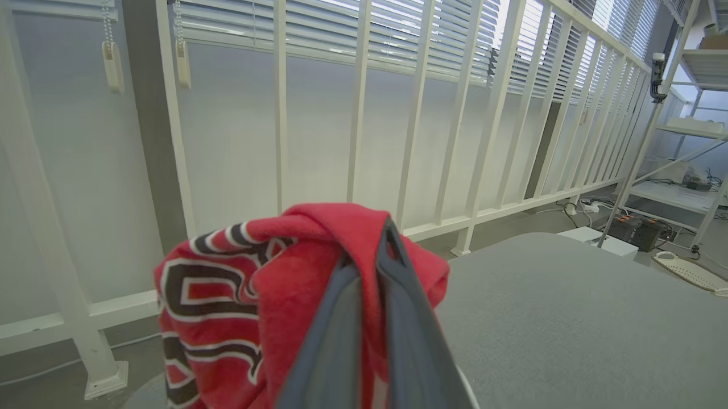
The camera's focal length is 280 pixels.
Range to the red jersey at pixel (227,284)? Tell me briefly.
115mm or so.
Depth estimate for pixel (398,85), please. Tell me briefly.
That's 790mm.
Find the distance between pixel (207,186) and the camera. Tell me briefly.
Pixel (207,186) sits about 647mm away.
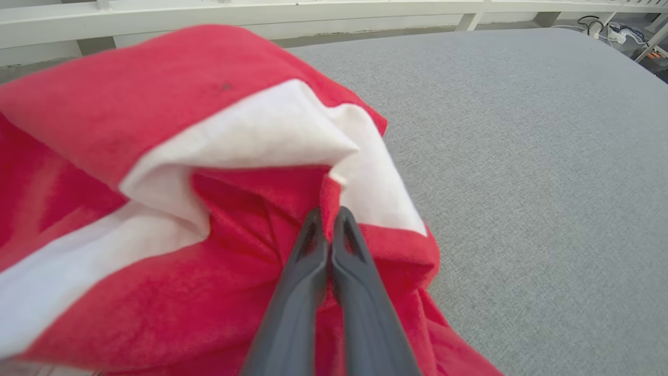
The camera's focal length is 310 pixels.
Range to pixel (324,7)? Tell me briefly.
647mm or so.
Depth estimate for the white railing at pixel (293,10), please. Tell me briefly.
That's 619mm.
Find the distance between pixel (628,69) and the camera. Tell me briefly.
Pixel (628,69) sits about 506mm away.
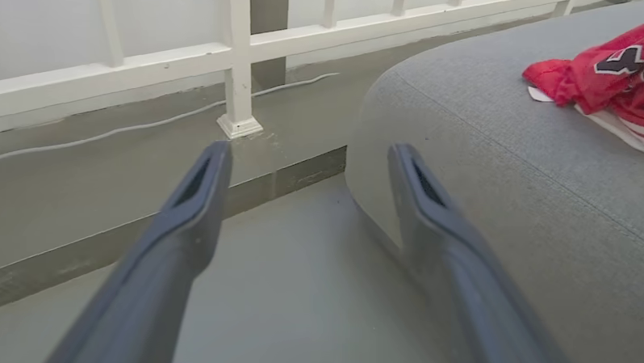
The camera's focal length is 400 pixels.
Range to the seat at pixel (546,220)? Tell me briefly.
395mm or so.
Depth estimate for pixel (629,138), please. Tell me briefly.
That's 400mm.
Find the distance between pixel (386,297) and the camera. Tell me briefly.
Pixel (386,297) sits about 650mm away.
